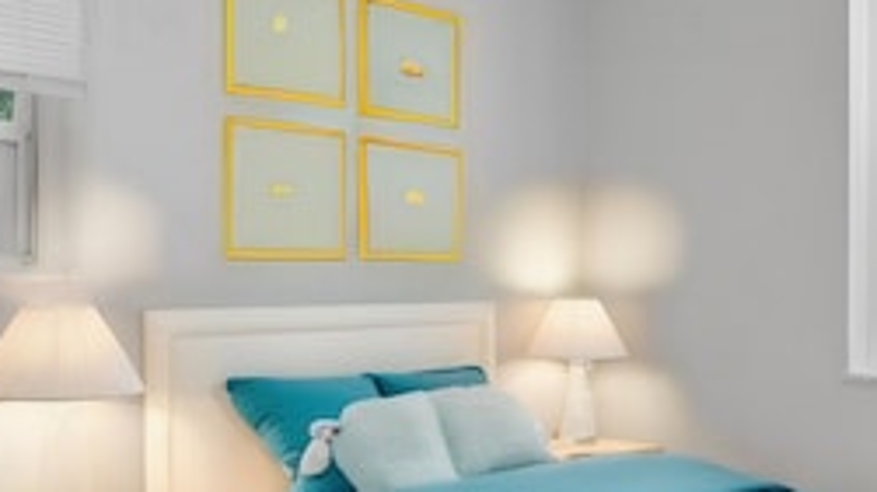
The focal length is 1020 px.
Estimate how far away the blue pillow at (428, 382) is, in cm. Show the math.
Endpoints: (374, 385), (487, 375)
Real size ≈ 37.9 cm
Size in pixels = √((487 − 374)² + (385 − 375)²) = 113 px
Depth = focal length × real size / size in pixels = 1020 × 37.9 / 113 = 342.1 cm
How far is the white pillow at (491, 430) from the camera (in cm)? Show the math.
Endpoints: (444, 439), (537, 419)
Real size ≈ 28.8 cm
Size in pixels = √((537 − 444)² + (439 − 419)²) = 95 px
Depth = focal length × real size / size in pixels = 1020 × 28.8 / 95 = 309.2 cm
